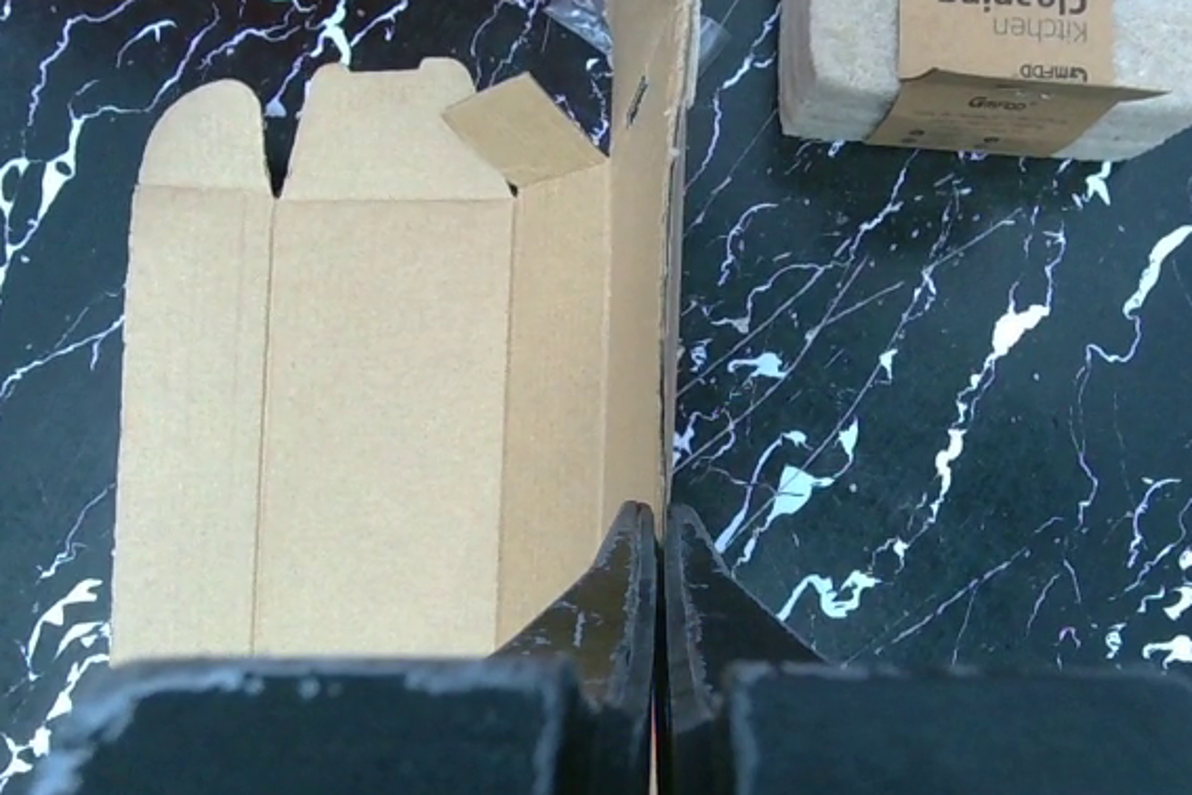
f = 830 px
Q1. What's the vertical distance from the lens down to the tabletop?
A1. The camera is 309 mm above the tabletop.

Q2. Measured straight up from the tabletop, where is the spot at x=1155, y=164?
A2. Relative to the tabletop, the height of the spot at x=1155, y=164 is 0 mm.

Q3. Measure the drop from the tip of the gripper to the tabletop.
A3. To bring its tips level with the tabletop, the hand must descend 159 mm.

